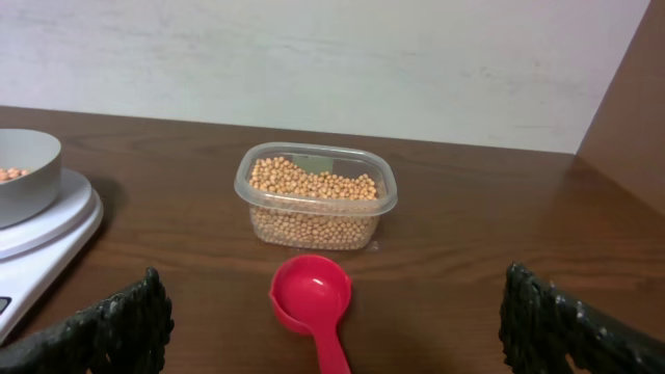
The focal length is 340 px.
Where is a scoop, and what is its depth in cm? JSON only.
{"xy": [310, 289], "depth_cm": 28.8}
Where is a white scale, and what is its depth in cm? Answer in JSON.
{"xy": [43, 242], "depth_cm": 28.4}
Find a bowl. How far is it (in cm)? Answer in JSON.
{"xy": [28, 147], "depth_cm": 32.5}
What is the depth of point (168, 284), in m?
0.296
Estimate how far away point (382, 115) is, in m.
0.618
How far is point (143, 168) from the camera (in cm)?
45.5
